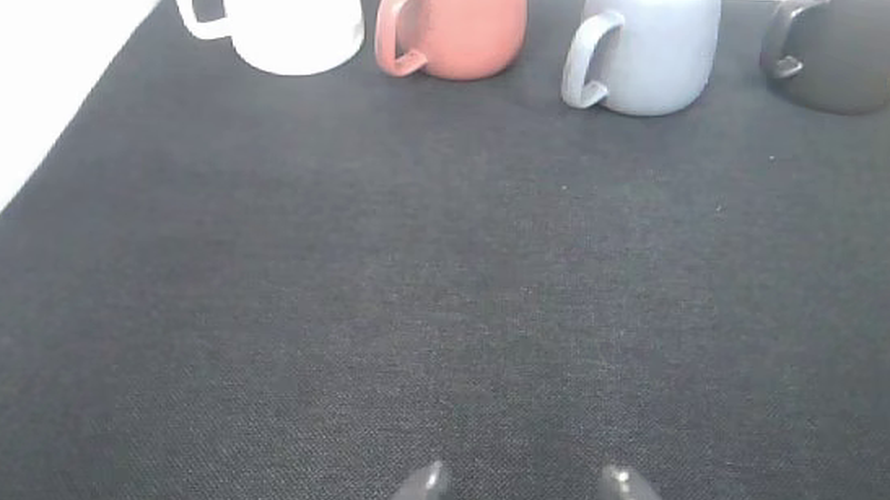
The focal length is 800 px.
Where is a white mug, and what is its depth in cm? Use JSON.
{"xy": [290, 21], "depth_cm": 52.9}
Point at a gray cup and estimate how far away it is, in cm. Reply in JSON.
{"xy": [641, 54], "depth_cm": 49.1}
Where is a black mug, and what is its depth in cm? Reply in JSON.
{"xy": [840, 41], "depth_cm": 51.4}
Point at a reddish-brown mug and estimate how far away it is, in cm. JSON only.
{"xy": [453, 8], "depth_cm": 51.6}
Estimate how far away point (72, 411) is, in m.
0.350
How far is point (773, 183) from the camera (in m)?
0.483
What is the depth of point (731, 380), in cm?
37.7
